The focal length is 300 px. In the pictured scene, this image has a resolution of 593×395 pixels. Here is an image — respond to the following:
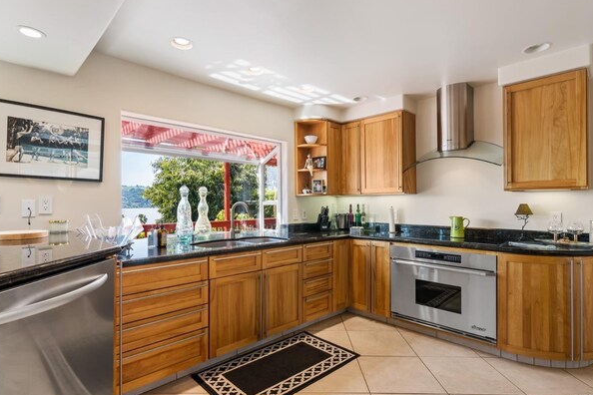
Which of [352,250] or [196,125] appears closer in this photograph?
[196,125]

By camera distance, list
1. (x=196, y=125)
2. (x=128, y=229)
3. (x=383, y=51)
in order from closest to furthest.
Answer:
(x=128, y=229) → (x=383, y=51) → (x=196, y=125)

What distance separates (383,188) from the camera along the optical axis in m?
3.46

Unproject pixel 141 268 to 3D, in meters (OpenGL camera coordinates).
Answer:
(-0.97, -0.44, -1.81)

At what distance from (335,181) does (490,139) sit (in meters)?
1.67

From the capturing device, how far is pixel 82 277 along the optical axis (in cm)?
118

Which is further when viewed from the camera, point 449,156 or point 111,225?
point 449,156

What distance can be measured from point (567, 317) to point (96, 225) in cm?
349

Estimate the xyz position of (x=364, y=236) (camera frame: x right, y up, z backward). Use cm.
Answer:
(73, -42, -320)

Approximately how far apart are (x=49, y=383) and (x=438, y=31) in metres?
2.77

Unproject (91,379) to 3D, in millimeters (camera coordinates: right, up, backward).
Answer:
(-870, -772, -1225)

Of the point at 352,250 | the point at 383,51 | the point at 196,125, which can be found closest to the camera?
the point at 383,51

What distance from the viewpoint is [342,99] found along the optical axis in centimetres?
345

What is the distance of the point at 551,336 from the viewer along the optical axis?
2.22m

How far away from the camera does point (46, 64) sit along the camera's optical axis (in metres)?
1.88

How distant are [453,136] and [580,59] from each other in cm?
101

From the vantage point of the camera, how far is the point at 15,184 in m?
1.85

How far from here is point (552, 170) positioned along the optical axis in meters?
2.46

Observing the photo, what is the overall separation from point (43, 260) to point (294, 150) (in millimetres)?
2946

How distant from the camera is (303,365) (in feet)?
7.37

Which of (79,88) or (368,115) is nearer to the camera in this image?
(79,88)

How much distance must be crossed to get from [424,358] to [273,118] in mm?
2808

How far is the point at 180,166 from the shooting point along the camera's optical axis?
2994 mm
